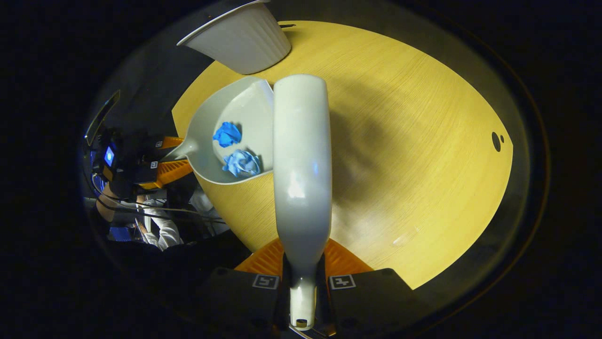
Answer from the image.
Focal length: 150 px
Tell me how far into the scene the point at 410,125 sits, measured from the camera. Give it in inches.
6.9 in

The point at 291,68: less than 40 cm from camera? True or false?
True

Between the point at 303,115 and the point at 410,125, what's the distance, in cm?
19.5 cm

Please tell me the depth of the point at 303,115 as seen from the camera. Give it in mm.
80 mm

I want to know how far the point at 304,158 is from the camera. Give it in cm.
8.0 cm

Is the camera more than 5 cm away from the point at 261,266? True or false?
True

